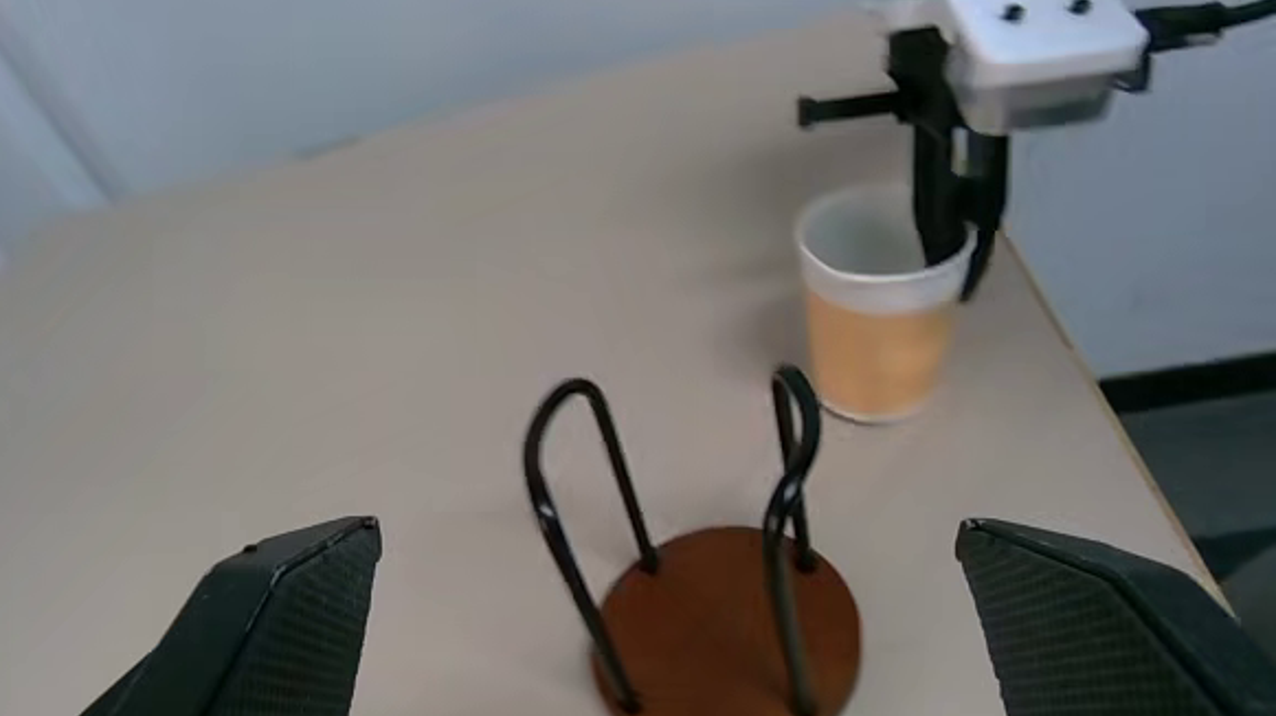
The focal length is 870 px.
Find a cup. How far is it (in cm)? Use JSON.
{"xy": [883, 306], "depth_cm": 34.1}
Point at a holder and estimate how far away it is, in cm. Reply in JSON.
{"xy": [728, 642], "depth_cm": 33.1}
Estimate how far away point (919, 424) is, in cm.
37.9
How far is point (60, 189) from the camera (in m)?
0.924
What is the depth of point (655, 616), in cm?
34.5
